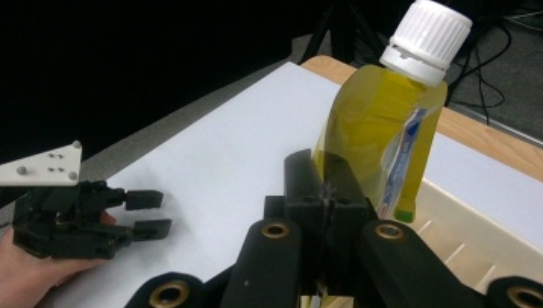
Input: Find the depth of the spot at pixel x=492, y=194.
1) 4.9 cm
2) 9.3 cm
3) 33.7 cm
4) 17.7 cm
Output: 3) 33.7 cm
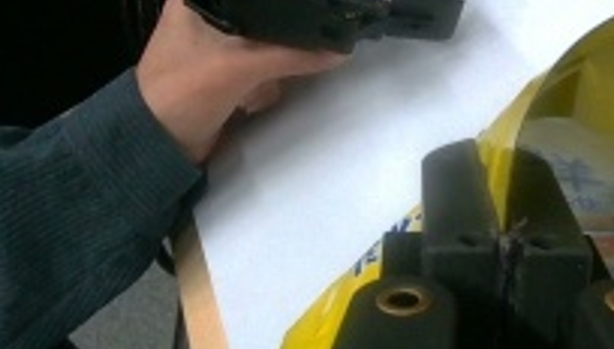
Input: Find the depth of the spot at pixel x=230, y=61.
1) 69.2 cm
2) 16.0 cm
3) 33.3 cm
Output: 3) 33.3 cm
